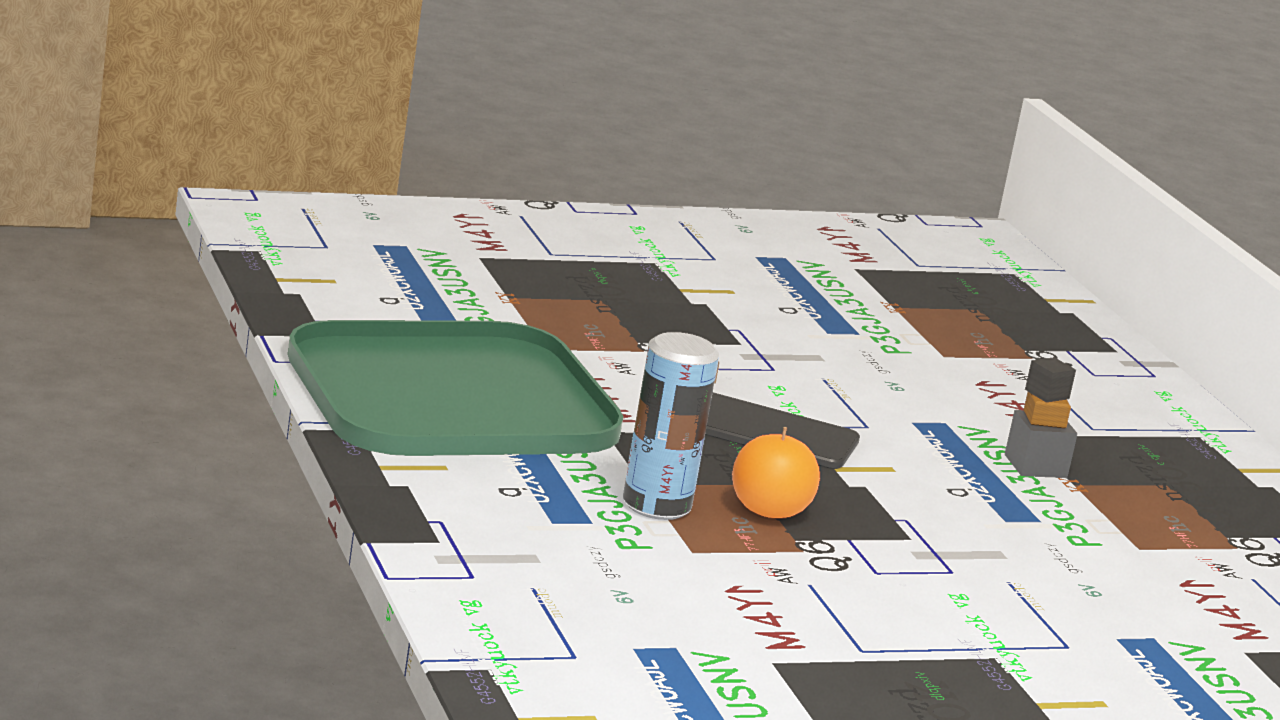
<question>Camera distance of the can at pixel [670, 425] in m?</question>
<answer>2.14 m</answer>
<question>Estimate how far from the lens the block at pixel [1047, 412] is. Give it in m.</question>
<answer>2.35 m</answer>
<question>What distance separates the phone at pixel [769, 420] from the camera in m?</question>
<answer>2.36 m</answer>
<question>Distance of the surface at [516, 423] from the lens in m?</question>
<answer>2.29 m</answer>
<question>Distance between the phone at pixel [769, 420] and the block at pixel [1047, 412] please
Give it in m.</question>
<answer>0.23 m</answer>
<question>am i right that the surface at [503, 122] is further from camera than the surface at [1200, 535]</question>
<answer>yes</answer>
